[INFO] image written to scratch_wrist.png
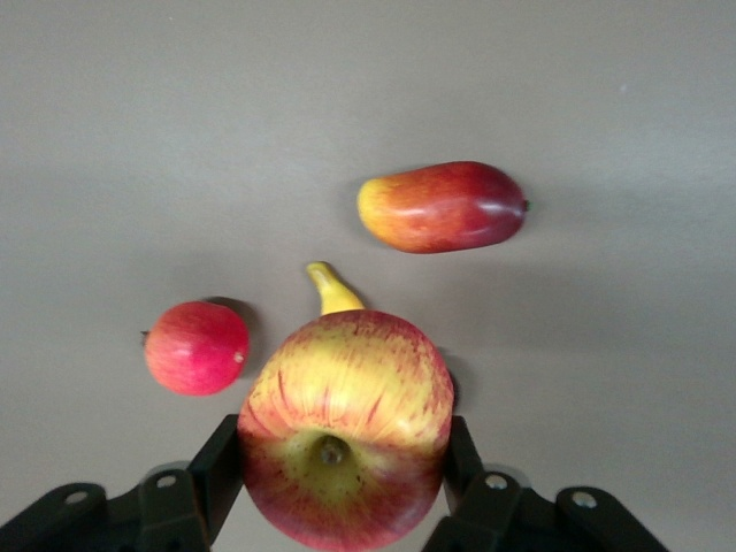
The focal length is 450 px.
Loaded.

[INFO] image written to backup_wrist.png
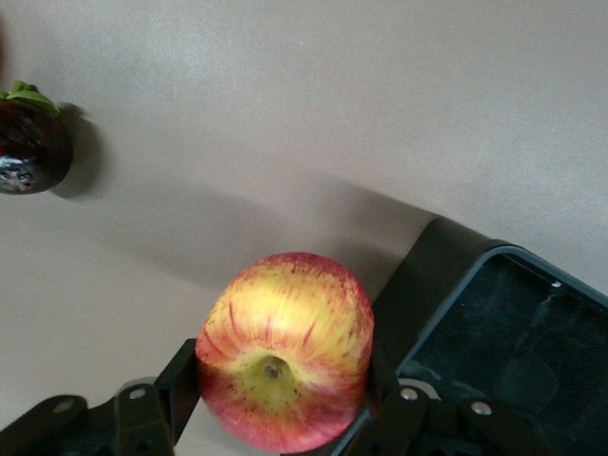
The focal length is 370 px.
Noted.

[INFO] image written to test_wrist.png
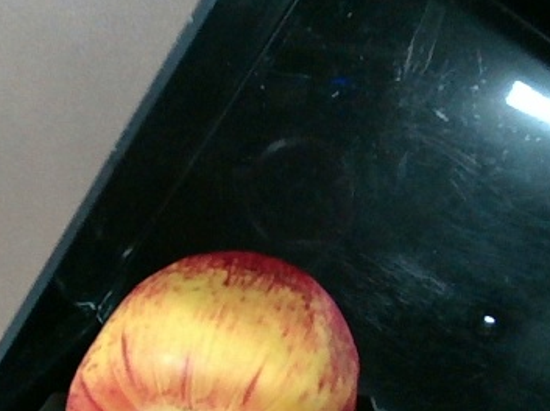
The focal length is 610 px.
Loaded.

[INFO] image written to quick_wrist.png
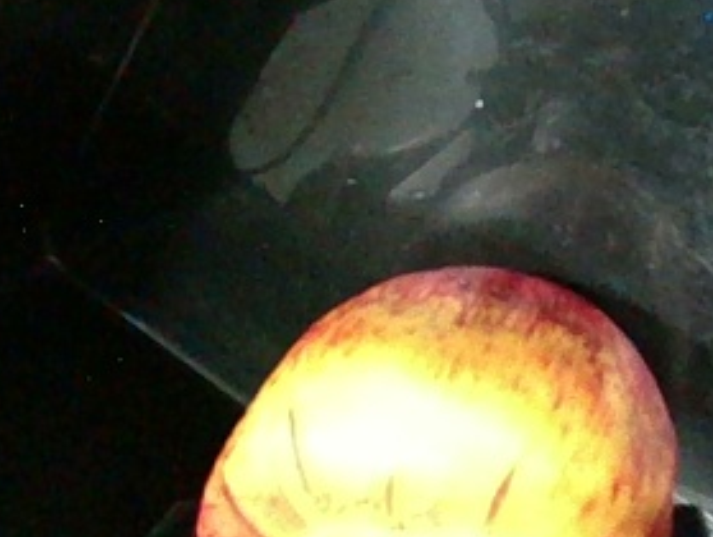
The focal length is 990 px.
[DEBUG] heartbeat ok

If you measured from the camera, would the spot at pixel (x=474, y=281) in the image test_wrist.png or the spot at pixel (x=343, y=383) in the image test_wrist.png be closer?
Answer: the spot at pixel (x=343, y=383) in the image test_wrist.png
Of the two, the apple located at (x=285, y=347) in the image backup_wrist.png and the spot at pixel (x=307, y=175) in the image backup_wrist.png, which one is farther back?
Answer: the spot at pixel (x=307, y=175) in the image backup_wrist.png
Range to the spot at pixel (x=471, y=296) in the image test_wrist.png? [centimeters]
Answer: 26.8 cm
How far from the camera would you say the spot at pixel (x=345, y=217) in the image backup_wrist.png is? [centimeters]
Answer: 25.6 cm
